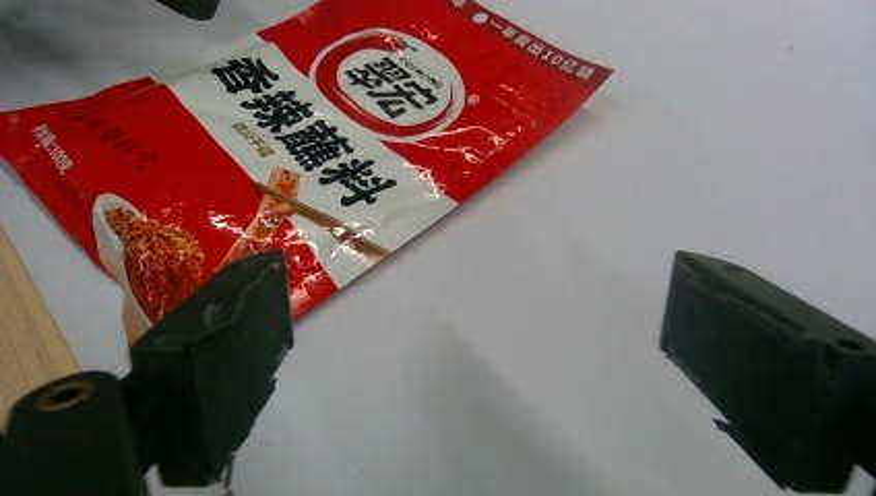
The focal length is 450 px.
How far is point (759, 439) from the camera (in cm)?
6.9
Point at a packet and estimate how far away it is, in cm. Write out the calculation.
Pixel: (372, 106)
Endpoints: (78, 239), (589, 62)
Size in pixels = √((589 - 78)² + (239 - 62)²) = 541 px
Actual size ≈ 23.1 cm
Depth = focal length · actual size / size in pixels = 450 · 23.1 / 541 = 19.2 cm
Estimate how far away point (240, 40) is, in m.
0.240
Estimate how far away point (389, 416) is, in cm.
14.3
